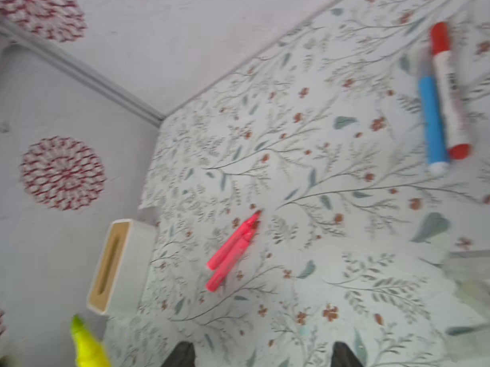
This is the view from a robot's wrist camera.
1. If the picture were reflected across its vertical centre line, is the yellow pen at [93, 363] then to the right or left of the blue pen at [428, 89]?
Right.
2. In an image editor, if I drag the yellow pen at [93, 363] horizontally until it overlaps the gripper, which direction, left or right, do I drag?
Right.
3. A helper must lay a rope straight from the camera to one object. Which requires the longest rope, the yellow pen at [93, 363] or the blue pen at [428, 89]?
The blue pen.
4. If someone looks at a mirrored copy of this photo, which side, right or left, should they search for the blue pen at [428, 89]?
Left.
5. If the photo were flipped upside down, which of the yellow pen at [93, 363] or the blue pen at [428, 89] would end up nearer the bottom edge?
The blue pen.
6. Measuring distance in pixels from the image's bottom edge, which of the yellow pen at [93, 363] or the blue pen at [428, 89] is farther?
The blue pen.
